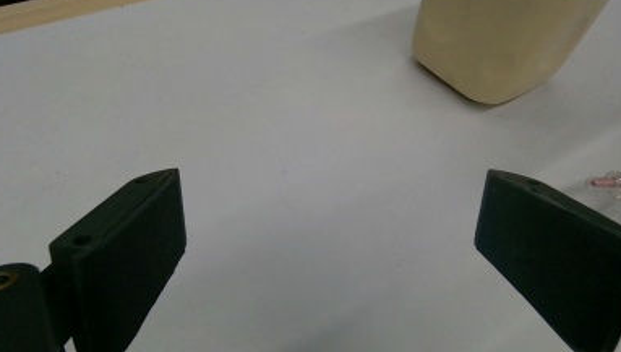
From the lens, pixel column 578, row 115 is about 0.230 metres away.
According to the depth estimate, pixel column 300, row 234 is 0.178 metres from the camera.
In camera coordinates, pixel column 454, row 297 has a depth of 0.159 metres.
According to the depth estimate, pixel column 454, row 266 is 0.168 metres from the camera.
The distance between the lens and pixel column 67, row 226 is 0.178 metres.
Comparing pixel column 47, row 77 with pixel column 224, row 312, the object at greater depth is pixel column 47, row 77.
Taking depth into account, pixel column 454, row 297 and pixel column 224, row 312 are 0.104 metres apart.
